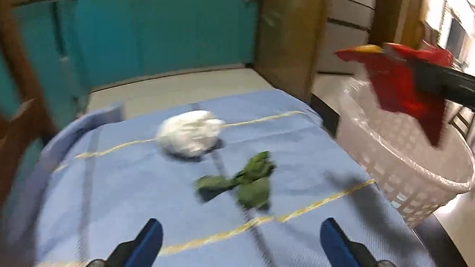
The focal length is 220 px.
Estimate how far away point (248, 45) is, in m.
1.538
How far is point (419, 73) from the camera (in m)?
0.095
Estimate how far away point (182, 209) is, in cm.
20.7
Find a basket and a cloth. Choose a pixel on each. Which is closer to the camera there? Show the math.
Basket: pixel (418, 177), depth ≈ 18.8 cm
Cloth: pixel (187, 135), depth ≈ 23.2 cm
Compare the depths: 18.8 < 23.2
Answer: basket
